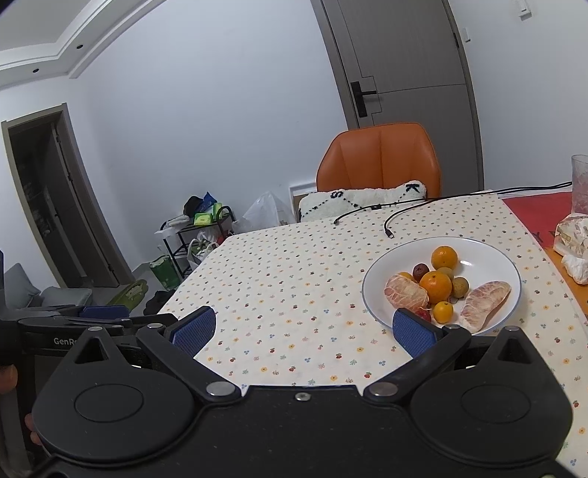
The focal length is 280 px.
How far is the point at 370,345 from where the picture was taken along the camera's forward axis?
0.301 metres

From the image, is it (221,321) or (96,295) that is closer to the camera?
(221,321)

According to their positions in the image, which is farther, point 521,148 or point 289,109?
point 289,109

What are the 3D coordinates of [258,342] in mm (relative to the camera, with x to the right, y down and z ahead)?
(-50, 142, 362)

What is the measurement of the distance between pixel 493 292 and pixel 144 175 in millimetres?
2592

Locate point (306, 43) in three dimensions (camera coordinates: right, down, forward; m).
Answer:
(0.071, -1.262, 1.470)

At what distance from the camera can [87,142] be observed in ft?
6.946

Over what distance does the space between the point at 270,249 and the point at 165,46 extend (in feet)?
6.811

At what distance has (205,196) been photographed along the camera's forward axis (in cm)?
204.8

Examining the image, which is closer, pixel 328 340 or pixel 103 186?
pixel 328 340

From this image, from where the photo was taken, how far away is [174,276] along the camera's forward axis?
220.2 cm

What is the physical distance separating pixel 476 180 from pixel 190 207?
2107mm

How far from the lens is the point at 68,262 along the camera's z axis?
9.017ft

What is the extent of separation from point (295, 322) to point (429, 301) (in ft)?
0.603

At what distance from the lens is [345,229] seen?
0.601m

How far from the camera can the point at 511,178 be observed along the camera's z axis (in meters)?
1.133

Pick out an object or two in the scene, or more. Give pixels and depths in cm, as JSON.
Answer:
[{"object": "white plate", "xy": [491, 257], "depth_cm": 31.3}]

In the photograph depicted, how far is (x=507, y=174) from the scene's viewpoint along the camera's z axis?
1.180 m
